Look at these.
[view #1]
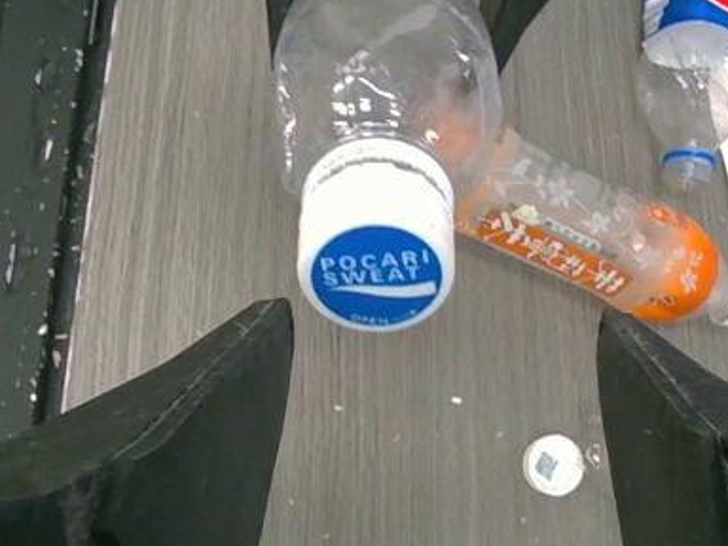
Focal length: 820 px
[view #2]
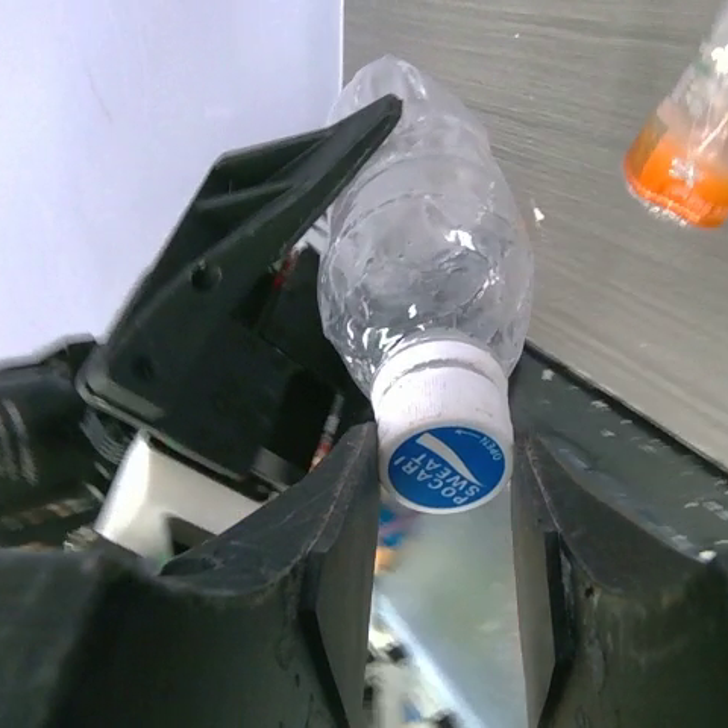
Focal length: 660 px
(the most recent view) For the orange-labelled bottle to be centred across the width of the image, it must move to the left.
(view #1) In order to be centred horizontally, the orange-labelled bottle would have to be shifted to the left.
